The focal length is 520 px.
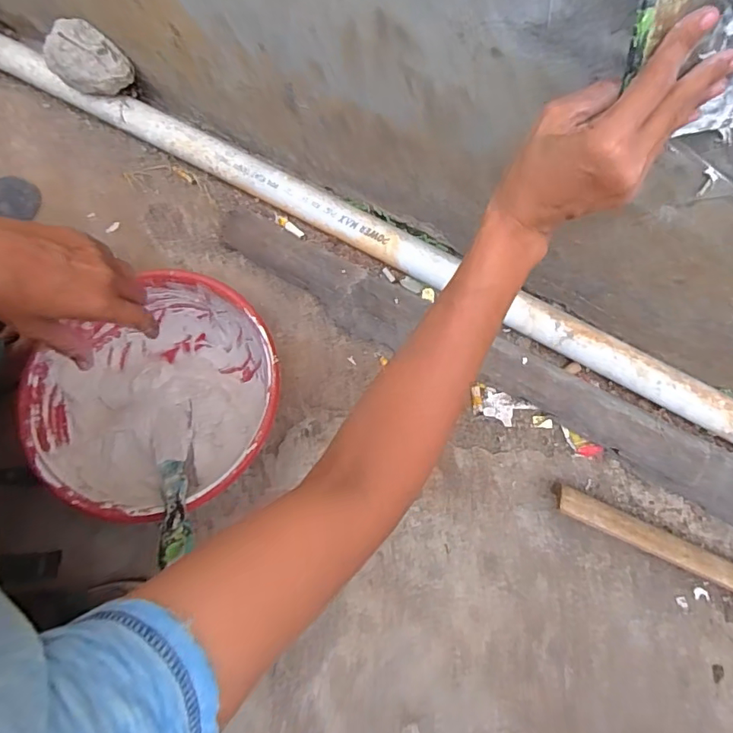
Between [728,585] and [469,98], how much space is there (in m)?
0.537

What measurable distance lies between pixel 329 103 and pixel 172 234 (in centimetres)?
30.0

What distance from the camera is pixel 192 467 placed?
58.3 cm

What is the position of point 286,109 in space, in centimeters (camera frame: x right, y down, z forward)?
(-9.3, -30.4, 59.0)

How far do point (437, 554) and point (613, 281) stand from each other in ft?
1.170

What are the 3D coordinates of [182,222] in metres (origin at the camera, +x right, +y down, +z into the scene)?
(-0.252, -0.202, 0.720)

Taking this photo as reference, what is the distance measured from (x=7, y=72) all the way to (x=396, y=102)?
2.278 feet

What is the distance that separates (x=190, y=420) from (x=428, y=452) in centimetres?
36.0

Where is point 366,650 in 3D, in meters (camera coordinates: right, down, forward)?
(0.002, 0.297, 0.582)

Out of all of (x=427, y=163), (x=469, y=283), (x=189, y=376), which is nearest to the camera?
(x=469, y=283)

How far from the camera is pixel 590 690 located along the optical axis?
559 millimetres

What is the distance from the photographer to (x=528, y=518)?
60.0 cm

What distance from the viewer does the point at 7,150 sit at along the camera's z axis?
0.781 m

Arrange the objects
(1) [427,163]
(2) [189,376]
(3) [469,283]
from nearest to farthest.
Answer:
(3) [469,283] → (1) [427,163] → (2) [189,376]

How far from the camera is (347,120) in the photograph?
1.790 ft

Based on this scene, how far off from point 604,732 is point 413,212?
1.967ft

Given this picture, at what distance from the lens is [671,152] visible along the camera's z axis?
0.353 metres

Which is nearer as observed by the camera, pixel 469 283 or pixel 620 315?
pixel 469 283

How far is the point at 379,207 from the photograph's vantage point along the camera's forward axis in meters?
0.662

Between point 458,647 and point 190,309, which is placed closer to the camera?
point 458,647

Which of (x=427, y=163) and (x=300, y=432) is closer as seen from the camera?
(x=427, y=163)

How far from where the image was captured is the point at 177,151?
2.323 ft

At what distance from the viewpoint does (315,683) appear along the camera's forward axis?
0.576 m
